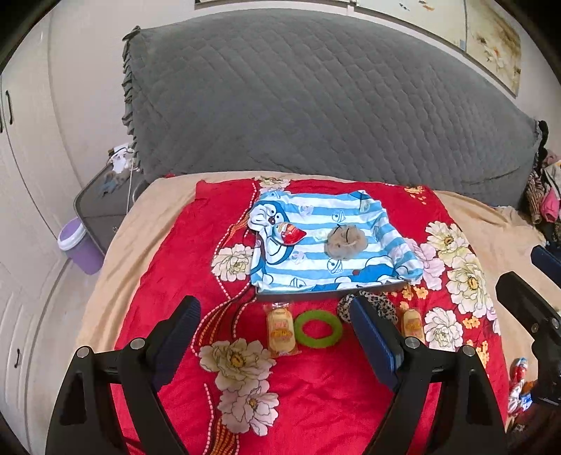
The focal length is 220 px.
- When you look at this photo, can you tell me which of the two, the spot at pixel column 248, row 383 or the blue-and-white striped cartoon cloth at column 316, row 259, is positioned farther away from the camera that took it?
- the blue-and-white striped cartoon cloth at column 316, row 259
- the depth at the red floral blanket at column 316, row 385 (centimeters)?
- approximately 27.8 centimeters
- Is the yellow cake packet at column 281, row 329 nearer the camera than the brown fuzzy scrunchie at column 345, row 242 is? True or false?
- true
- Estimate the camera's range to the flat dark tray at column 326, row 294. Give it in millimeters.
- approximately 375 millimeters
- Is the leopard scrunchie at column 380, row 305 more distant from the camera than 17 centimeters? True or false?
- true
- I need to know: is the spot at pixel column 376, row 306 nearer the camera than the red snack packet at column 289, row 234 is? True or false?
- true
